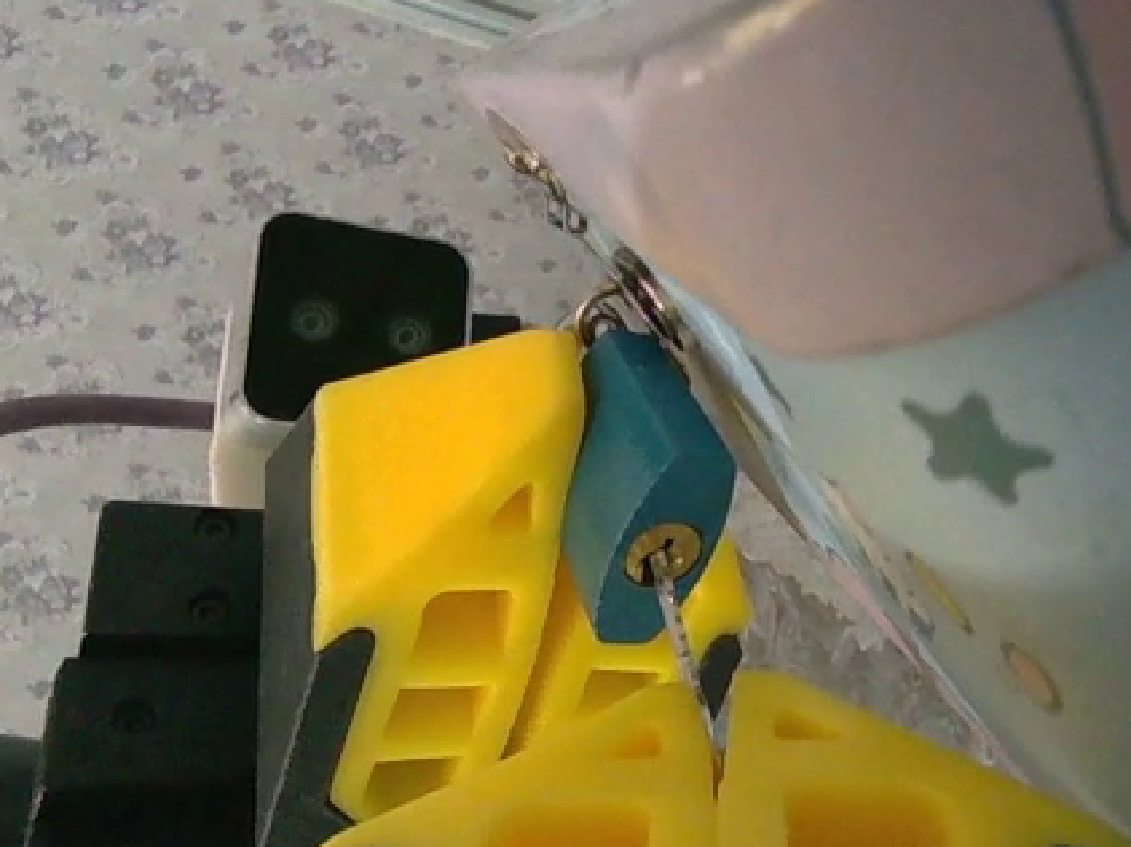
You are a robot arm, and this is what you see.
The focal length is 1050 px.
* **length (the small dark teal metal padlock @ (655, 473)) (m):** 0.03
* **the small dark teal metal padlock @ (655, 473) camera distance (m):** 0.10
